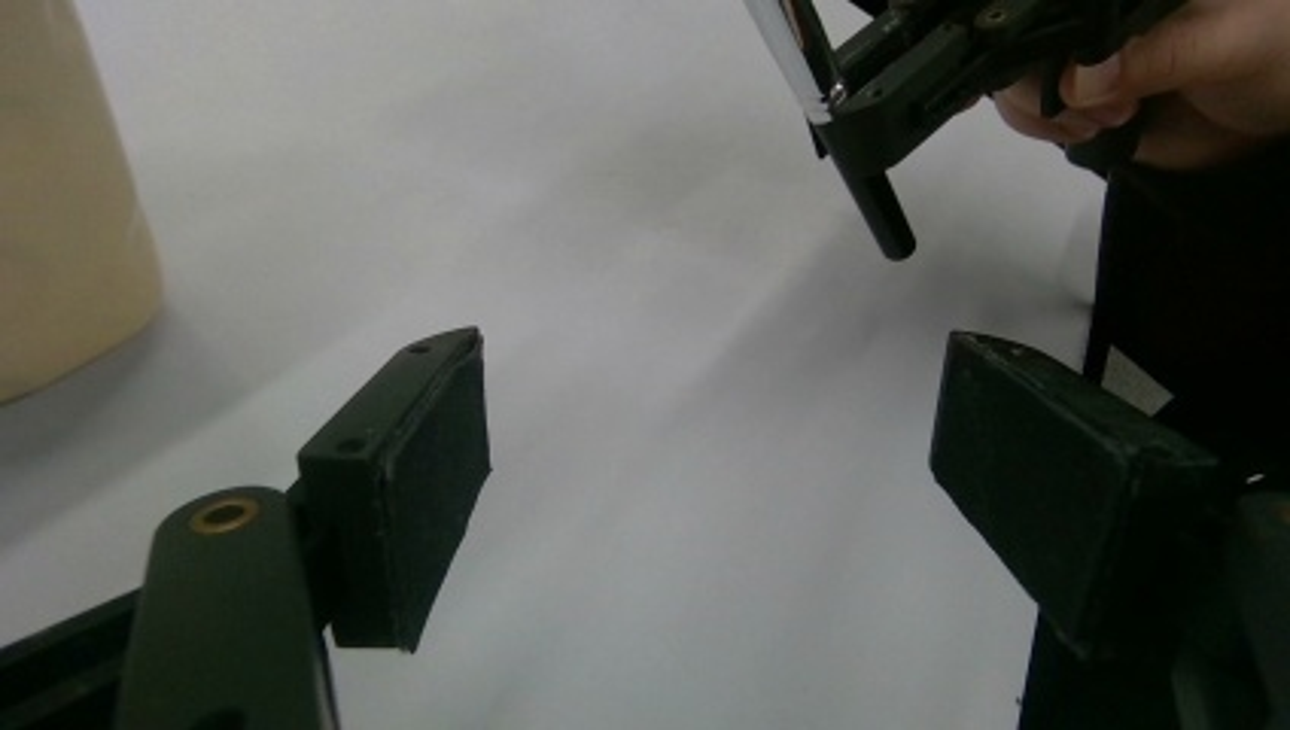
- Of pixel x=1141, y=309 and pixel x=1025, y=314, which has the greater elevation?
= pixel x=1141, y=309
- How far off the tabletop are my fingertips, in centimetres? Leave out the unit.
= 9.8
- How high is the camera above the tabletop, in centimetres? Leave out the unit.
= 18.6
